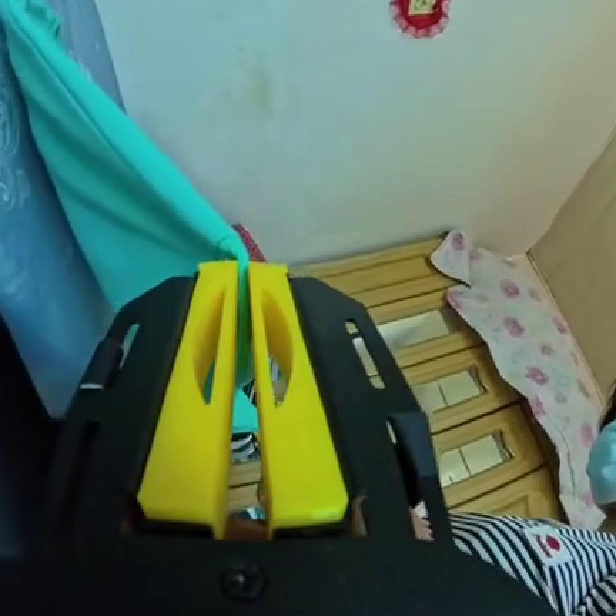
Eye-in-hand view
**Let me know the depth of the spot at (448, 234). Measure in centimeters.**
249.1 centimeters from the camera.

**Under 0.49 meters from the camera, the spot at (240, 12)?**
No.

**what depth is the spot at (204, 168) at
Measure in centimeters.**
Close to 155.5 centimeters.

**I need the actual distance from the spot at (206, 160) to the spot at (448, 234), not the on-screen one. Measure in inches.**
Somewhere around 64.8 inches.

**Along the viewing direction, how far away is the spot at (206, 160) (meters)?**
Roughly 1.515 meters from the viewpoint.

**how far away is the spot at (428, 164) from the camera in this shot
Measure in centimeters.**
It's 195.0 centimeters away.

